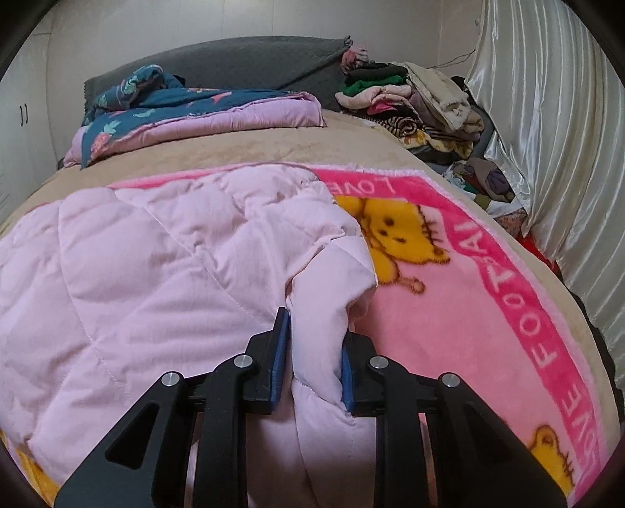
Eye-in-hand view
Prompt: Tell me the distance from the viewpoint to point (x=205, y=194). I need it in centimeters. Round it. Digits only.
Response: 18

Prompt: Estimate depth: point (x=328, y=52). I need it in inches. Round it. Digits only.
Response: 49

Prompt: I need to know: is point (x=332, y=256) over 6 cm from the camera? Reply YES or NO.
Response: YES

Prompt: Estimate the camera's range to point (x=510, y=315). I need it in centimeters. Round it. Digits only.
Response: 20

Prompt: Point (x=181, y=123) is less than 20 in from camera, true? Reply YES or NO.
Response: NO

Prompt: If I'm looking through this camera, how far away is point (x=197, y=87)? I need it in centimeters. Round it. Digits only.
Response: 122

